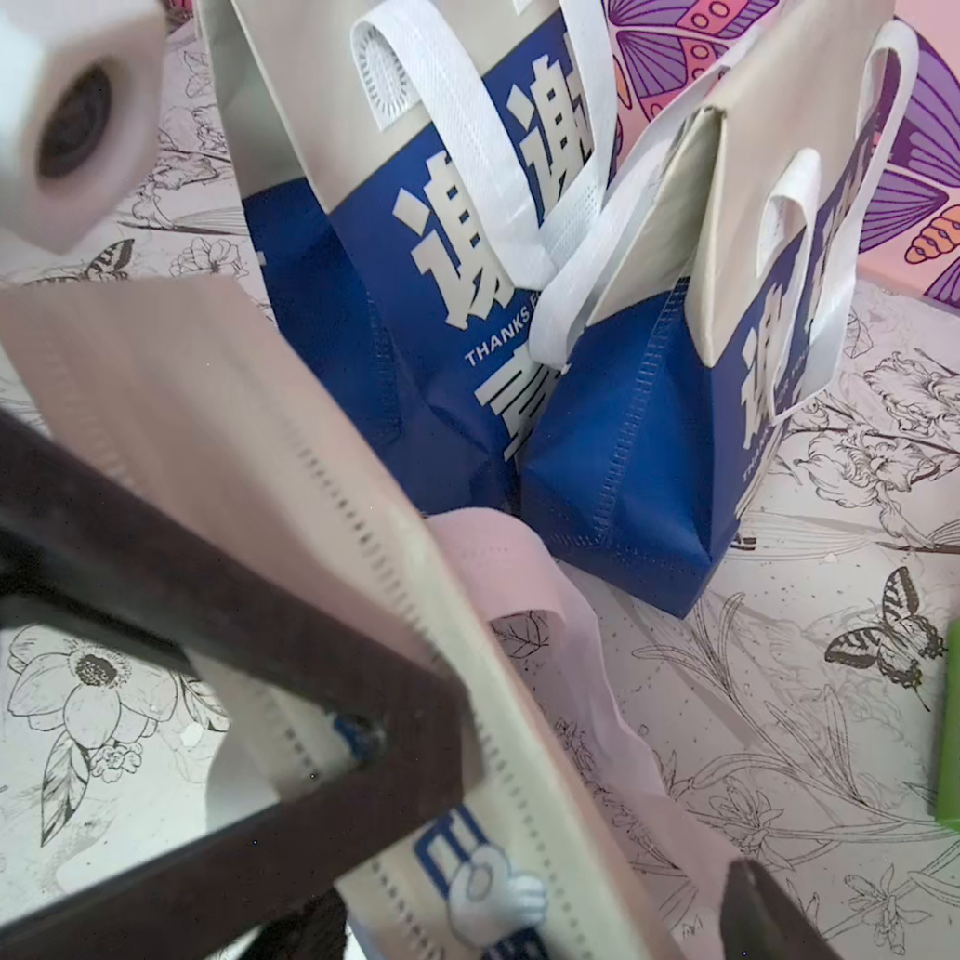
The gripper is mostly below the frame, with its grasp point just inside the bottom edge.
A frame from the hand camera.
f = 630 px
* **distance from fingertips to the bag near 712,304:** 17.1 cm
